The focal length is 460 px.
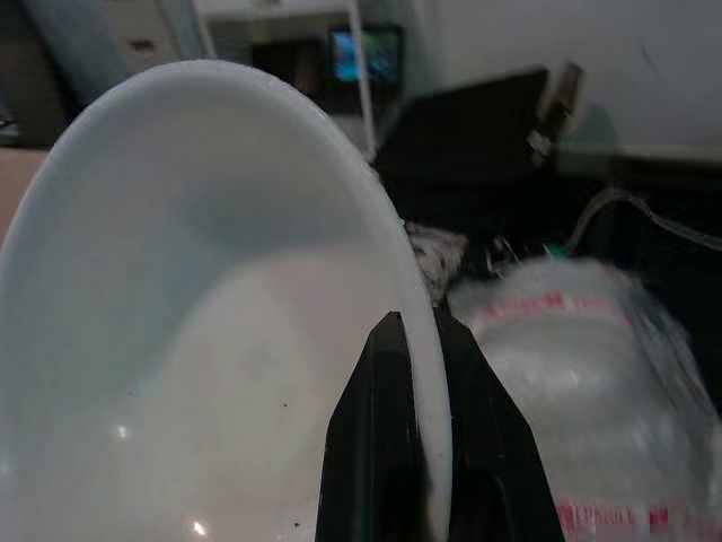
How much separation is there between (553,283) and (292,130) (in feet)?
2.646

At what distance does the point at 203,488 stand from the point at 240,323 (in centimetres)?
4.7

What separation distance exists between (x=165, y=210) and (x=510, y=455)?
110mm

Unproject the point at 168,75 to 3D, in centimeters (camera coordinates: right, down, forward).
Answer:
(-3.9, -3.9, 9.3)

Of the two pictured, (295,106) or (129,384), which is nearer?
(295,106)

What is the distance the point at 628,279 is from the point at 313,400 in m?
0.860

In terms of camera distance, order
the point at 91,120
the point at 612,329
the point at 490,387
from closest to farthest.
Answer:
the point at 490,387, the point at 91,120, the point at 612,329

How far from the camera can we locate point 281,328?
0.125 meters

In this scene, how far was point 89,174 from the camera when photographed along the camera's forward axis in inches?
4.70

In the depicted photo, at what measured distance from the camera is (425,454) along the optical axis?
0.215 ft

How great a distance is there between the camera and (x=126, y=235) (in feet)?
0.434

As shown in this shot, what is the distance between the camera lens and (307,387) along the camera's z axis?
0.120 meters

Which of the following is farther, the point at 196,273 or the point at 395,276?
the point at 196,273

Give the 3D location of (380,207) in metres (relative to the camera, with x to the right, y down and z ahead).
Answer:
(0.003, -0.009, 0.073)

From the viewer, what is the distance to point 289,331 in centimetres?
12.4

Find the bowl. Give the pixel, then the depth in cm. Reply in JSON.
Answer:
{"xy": [204, 340], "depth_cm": 13.7}

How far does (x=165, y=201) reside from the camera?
12.8 cm

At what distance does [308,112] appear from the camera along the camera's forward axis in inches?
3.07
